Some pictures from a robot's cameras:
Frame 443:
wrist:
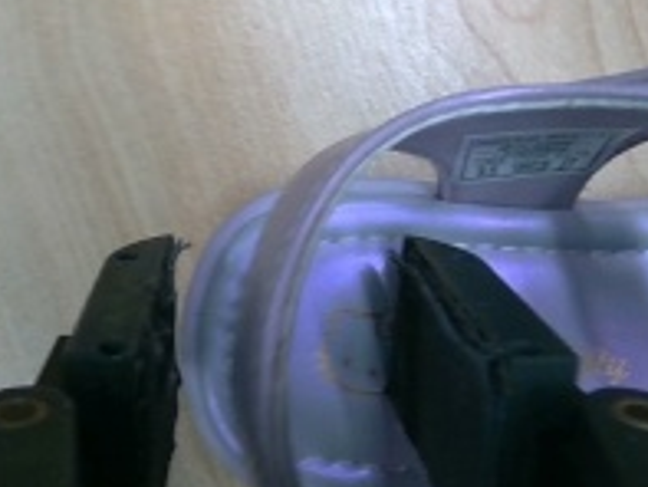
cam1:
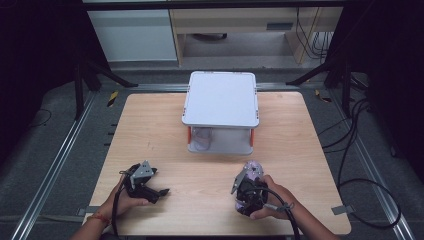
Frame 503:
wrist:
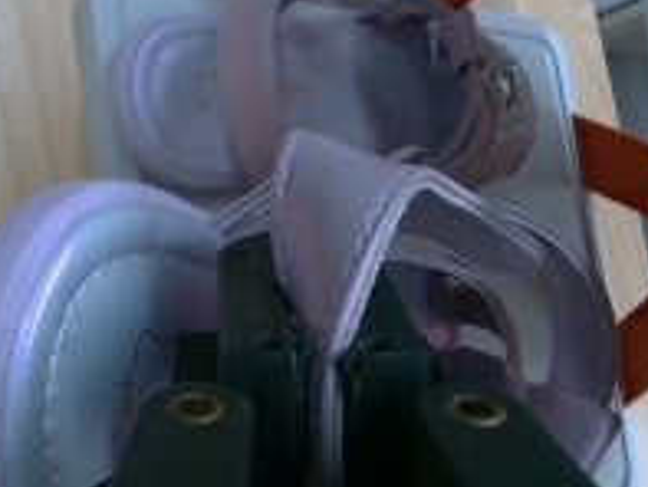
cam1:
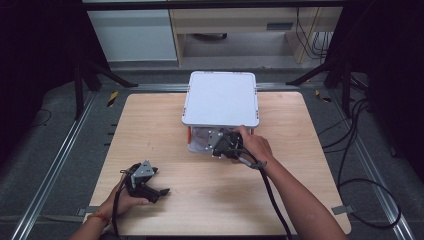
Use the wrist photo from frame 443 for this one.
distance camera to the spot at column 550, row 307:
11 centimeters
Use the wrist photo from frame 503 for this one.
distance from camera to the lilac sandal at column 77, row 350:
11 centimeters
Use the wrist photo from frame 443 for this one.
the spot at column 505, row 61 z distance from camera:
13 centimeters
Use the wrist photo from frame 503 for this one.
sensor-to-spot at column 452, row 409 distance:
7 centimeters
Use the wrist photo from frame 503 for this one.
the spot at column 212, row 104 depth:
22 centimeters
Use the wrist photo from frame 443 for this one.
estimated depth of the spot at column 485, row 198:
11 centimeters
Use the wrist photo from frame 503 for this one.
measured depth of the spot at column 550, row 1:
40 centimeters
